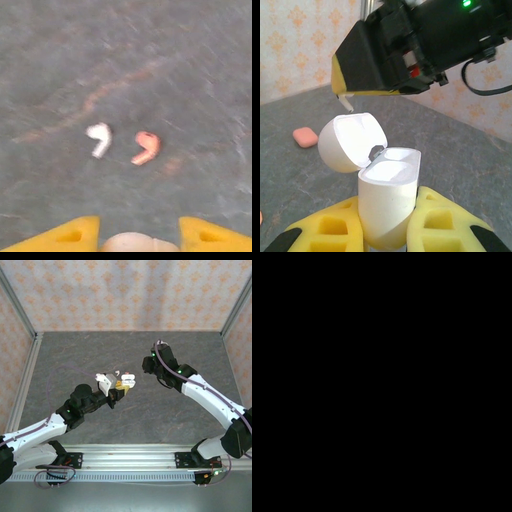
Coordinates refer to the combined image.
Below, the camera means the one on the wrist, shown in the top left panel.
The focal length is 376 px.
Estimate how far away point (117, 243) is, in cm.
8.8
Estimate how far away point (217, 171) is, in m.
0.316
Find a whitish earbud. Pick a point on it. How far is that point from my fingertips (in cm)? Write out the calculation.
Where the fingertips would meet: pixel (143, 235), depth ≈ 9.3 cm
Whitish earbud: pixel (99, 139), depth ≈ 37.1 cm
Ahead = object depth - fingertip depth = 37.1 - 9.3 = 27.8 cm
Right of the fingertips ≈ -4.3 cm
Down from the fingertips ≈ 0.9 cm
Total distance = √(ahead² + right² + down²) = √(27.8² + (-4.3)² + 0.9²) = 28.1 cm
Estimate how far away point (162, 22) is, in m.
0.394
